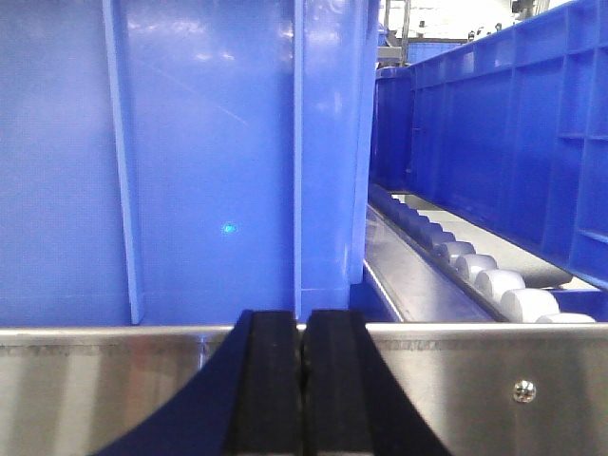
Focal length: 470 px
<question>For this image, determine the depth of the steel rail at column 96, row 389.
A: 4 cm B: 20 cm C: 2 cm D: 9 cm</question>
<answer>B</answer>
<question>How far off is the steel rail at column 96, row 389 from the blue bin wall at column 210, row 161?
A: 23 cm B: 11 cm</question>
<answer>B</answer>
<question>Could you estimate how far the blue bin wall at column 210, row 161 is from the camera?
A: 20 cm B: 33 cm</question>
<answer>A</answer>
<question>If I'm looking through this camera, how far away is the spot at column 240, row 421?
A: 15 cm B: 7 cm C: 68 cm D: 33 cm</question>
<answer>B</answer>
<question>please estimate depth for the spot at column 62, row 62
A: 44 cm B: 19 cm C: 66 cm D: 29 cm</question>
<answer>B</answer>
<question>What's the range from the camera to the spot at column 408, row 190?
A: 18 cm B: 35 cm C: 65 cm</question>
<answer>C</answer>
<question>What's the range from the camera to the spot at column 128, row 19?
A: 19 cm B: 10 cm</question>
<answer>A</answer>
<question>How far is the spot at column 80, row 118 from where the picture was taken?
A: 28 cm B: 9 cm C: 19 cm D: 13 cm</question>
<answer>C</answer>
